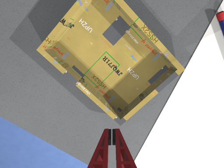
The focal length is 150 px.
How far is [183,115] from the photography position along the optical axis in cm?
25.6

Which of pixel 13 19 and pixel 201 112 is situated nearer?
pixel 13 19

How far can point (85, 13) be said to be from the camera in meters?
0.214

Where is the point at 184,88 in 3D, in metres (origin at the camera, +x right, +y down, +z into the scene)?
(0.117, 0.008, 0.243)

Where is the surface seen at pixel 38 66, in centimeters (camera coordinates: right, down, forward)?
(-11.6, -2.8, 23.9)

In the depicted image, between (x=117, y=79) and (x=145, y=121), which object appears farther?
(x=145, y=121)

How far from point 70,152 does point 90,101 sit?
110 mm

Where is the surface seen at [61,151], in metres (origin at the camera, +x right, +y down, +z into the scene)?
(-0.452, 0.605, 1.350)

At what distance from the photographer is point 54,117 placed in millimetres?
263

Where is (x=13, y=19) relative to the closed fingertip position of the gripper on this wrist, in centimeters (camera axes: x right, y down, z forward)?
(-14.5, -13.7, 8.7)

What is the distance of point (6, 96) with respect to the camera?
0.836ft

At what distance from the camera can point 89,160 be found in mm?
286

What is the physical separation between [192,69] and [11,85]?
29.2cm

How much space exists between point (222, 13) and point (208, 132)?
0.191 m

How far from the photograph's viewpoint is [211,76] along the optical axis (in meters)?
0.237

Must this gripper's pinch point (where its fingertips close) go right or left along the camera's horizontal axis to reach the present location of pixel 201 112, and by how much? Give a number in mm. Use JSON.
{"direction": "right", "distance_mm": 150}

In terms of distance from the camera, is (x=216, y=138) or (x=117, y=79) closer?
(x=117, y=79)

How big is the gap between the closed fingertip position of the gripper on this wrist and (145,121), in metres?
0.142

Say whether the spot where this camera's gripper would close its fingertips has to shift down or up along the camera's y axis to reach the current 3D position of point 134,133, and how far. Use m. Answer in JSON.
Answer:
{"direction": "down", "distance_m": 0.045}

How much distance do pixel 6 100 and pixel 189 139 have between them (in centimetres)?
32.5

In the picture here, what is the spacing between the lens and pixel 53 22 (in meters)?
0.221

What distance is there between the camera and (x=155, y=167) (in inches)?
11.28

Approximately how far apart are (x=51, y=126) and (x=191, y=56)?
0.855ft

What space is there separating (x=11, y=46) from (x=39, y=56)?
45 mm

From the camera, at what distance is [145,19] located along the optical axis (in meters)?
0.218
